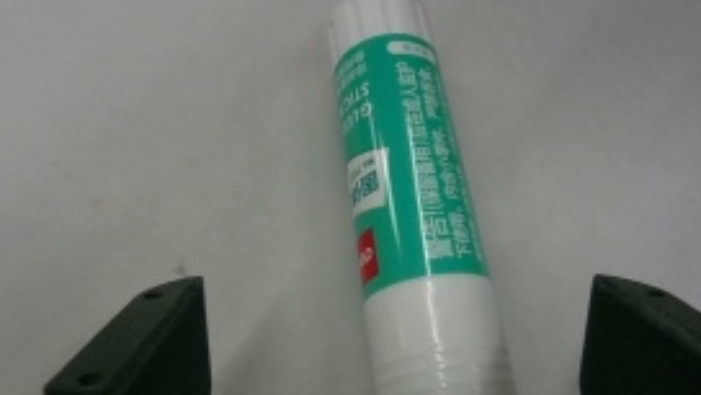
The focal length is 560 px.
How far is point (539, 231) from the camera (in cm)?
13.6
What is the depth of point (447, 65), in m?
0.154
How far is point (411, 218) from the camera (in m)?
0.105
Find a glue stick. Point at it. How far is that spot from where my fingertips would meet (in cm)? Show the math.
Where the fingertips would meet: pixel (404, 303), depth ≈ 11.2 cm
Glue stick: pixel (441, 367), depth ≈ 9.5 cm
Ahead = object depth − fingertip depth = 9.5 − 11.2 = -1.7 cm
Right of the fingertips ≈ 0.5 cm
Down from the fingertips ≈ 1.0 cm
Straight-line distance = √(ahead² + right² + down²) = √((-1.7)² + 0.5² + 1.0²) = 2.0 cm
